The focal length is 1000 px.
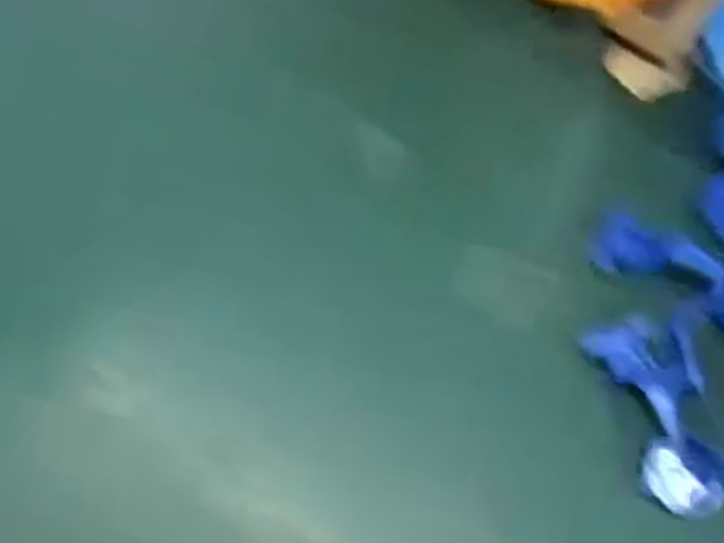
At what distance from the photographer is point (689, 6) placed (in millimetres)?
453

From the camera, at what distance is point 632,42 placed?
46.0 cm

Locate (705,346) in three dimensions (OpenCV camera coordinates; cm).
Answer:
(14.0, 3.1, 40.7)

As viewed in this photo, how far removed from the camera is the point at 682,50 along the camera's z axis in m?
0.46

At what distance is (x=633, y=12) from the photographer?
452 millimetres

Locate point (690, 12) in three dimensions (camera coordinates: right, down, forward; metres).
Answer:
(0.147, -0.116, 0.452)

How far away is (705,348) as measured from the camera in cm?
40.7

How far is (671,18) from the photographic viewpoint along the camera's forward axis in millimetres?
454

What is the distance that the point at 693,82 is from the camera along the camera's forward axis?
459 mm

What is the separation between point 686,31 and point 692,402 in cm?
16.8

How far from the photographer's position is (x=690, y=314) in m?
0.41

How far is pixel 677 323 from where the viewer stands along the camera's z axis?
0.41 m

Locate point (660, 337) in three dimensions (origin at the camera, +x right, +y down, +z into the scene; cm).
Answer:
(12.3, 2.7, 41.2)
